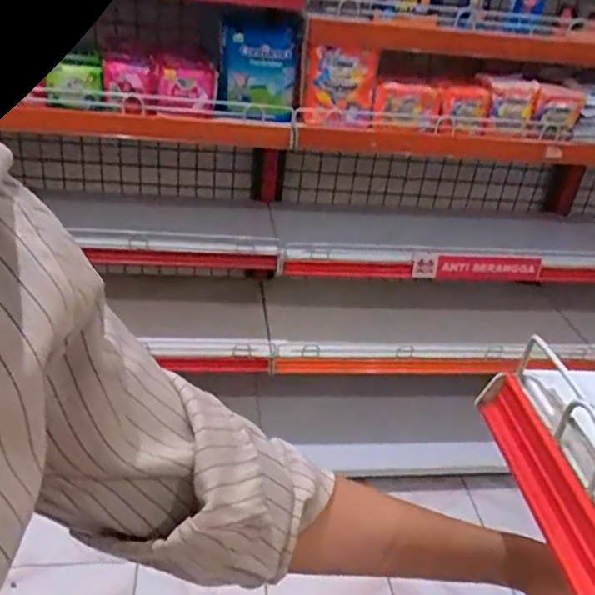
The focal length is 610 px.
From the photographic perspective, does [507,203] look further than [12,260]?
Yes

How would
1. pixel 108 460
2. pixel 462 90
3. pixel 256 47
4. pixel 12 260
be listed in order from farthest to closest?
pixel 462 90
pixel 256 47
pixel 108 460
pixel 12 260

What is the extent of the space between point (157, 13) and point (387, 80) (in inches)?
20.55

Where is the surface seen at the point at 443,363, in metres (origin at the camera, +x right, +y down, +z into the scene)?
(0.368, 0.167, 1.541)

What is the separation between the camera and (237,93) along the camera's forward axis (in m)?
1.18

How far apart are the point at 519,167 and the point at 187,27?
36.82 inches

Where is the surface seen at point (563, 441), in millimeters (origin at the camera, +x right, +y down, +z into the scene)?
(159, 86, 366)

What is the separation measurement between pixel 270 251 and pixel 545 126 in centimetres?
64.9

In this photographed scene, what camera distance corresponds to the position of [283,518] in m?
0.36

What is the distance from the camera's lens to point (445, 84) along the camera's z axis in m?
1.26

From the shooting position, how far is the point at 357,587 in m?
1.24

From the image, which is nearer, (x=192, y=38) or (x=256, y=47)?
(x=256, y=47)

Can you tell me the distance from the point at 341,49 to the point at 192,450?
999mm

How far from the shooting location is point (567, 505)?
1.133 feet

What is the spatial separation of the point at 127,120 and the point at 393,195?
808 millimetres

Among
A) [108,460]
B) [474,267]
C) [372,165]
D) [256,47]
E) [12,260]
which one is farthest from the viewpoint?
[372,165]

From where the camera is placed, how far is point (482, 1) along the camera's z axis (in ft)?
4.01

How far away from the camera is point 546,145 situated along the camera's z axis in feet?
4.09

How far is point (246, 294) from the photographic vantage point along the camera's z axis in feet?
5.62

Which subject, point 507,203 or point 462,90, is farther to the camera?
point 507,203

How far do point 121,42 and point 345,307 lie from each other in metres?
0.97

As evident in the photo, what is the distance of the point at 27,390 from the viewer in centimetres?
21.4

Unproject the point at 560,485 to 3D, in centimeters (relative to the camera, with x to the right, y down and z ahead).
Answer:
(15.2, 10.9, 35.4)
